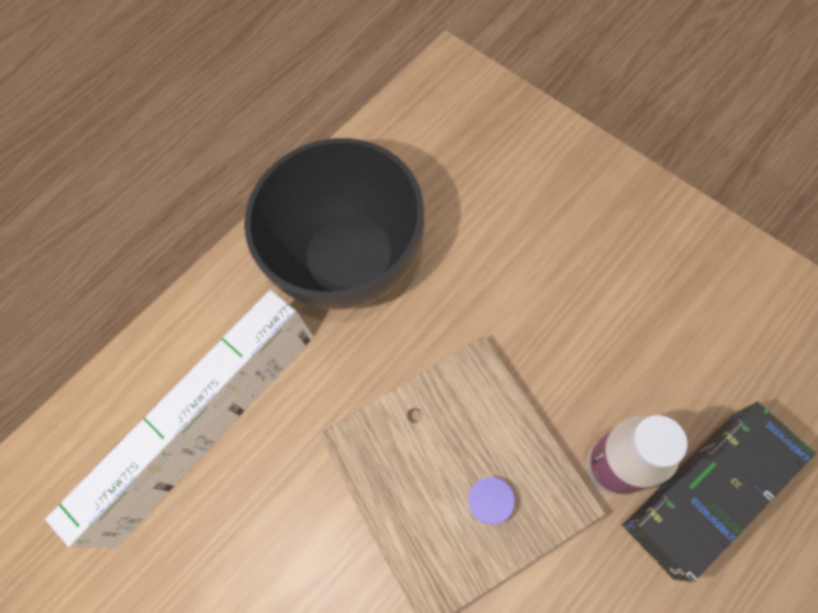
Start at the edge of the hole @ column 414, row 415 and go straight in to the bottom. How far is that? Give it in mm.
11
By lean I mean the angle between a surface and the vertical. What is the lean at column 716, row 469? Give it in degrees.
90
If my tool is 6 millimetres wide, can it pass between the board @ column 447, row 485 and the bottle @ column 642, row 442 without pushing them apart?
yes
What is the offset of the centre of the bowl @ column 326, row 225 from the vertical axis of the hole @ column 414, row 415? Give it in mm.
160
